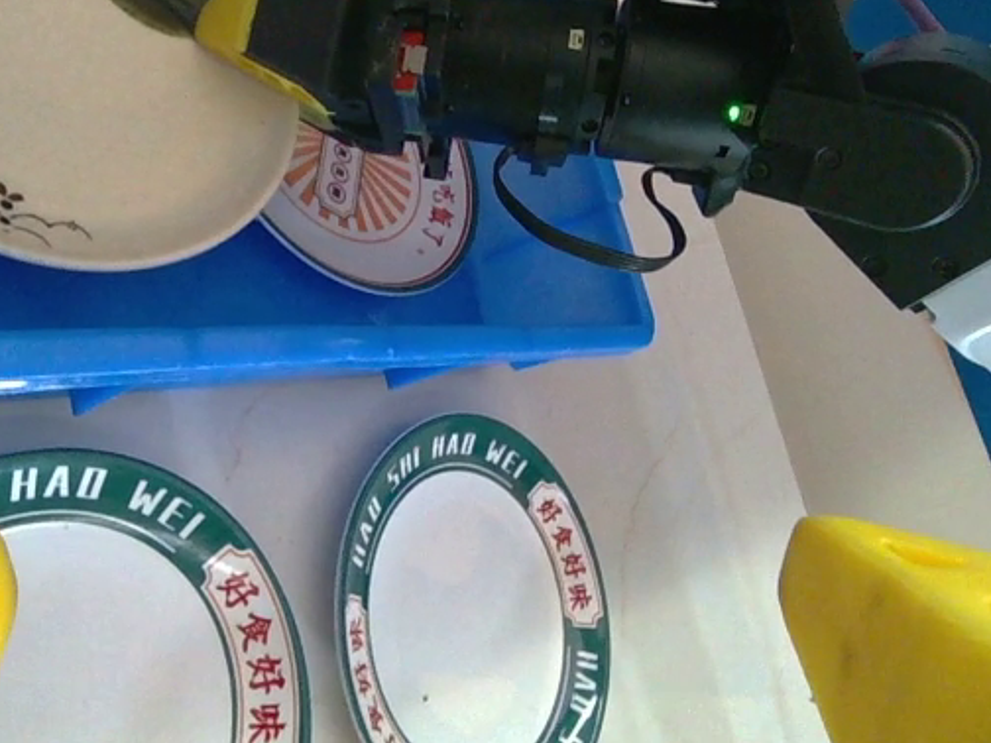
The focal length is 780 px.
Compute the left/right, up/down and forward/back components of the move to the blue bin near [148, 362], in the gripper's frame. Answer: Go 6.1 cm left, 3.2 cm down and 9.4 cm forward.
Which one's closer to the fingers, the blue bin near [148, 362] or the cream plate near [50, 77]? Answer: The blue bin sits closer.
